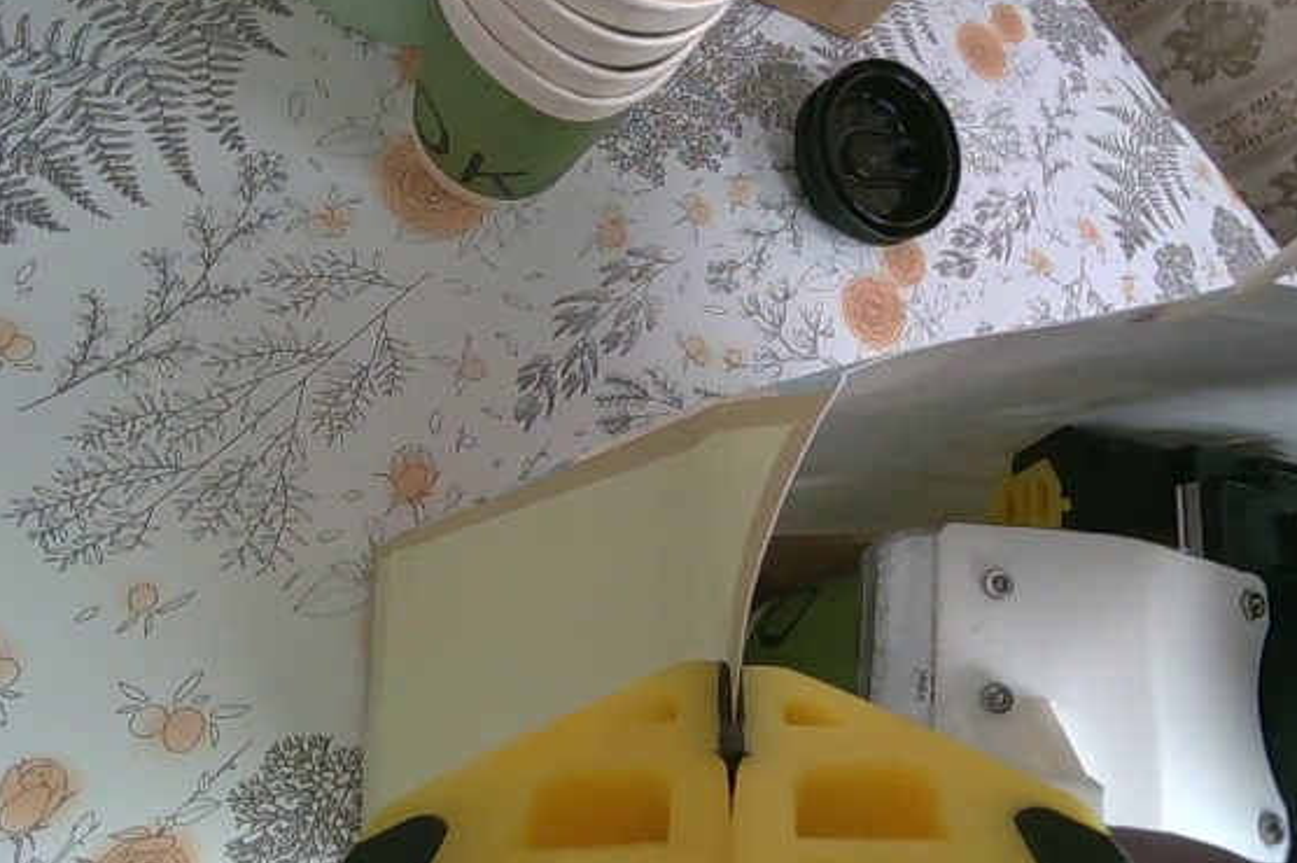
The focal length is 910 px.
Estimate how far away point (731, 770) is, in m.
0.070
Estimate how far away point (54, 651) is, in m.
0.268
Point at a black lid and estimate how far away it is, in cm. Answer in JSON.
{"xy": [878, 145], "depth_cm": 46.3}
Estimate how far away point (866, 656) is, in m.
0.170
